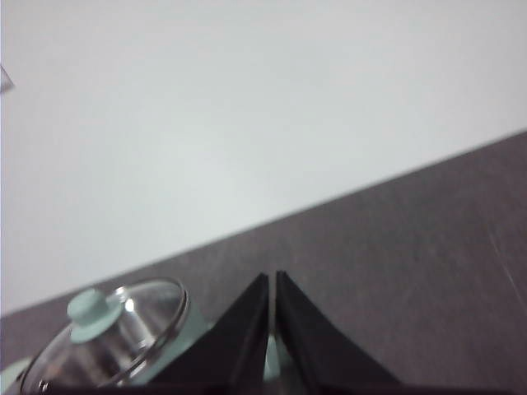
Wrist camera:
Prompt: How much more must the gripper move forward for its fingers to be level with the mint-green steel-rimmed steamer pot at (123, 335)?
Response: 18.1 centimeters.

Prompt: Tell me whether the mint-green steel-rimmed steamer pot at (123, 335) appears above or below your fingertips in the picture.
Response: Below.

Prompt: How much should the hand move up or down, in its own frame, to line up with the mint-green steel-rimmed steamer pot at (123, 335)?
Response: Down by 18.2 centimeters.

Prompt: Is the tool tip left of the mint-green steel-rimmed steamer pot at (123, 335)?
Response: Nope.

